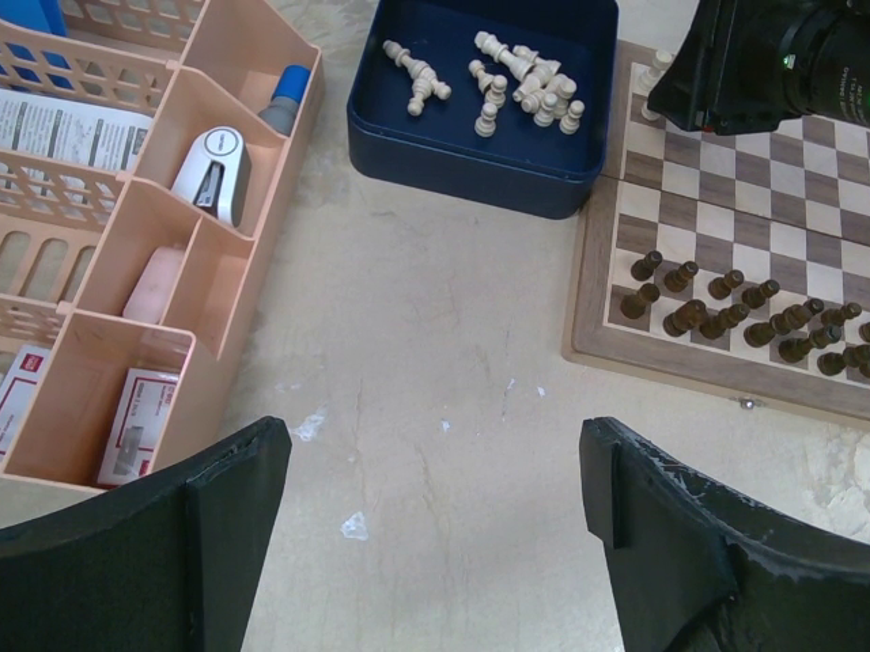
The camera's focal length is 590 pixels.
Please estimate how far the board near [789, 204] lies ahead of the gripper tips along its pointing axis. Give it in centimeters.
Only counting the approach direction, the board near [789, 204] is forward of the fingertip plane by 30.7 cm.
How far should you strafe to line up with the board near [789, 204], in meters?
For the fingers to line up with the board near [789, 204], the hand should shift 0.262 m right.
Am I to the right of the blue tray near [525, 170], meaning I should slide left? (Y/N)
N
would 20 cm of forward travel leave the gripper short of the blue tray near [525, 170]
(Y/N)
Y
